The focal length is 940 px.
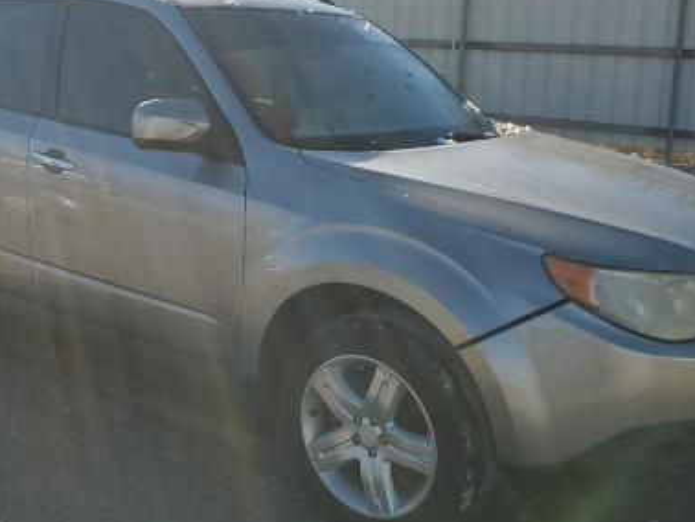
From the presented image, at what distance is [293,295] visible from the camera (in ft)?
10.3

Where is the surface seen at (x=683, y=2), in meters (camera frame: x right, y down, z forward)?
(3.88, -2.99, 10.97)

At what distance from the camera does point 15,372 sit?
4462mm

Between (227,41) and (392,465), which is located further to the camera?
(227,41)

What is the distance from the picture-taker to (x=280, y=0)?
4.18 metres

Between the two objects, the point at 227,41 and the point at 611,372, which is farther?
the point at 227,41

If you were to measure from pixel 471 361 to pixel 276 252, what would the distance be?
0.79m

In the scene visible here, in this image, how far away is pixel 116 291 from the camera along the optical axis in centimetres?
367

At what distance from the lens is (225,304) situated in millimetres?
3337

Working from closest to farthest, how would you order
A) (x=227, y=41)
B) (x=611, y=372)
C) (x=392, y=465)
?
(x=611, y=372) → (x=392, y=465) → (x=227, y=41)

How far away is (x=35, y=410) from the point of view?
4.04m

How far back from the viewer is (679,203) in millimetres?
3209

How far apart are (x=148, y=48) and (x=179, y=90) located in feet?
0.94

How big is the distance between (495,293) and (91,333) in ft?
6.41

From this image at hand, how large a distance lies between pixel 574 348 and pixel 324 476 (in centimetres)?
102

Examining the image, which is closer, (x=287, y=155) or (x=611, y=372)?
(x=611, y=372)

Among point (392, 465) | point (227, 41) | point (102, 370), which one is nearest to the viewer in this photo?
point (392, 465)

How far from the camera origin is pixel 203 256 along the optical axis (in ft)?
11.0

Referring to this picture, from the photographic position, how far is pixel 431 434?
290 centimetres

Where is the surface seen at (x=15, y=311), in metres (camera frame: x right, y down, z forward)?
(-1.52, 0.23, 4.25)

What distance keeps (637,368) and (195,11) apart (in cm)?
218

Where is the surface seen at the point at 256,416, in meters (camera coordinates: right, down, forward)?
(-0.39, 0.67, 4.03)

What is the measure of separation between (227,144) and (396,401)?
3.59ft
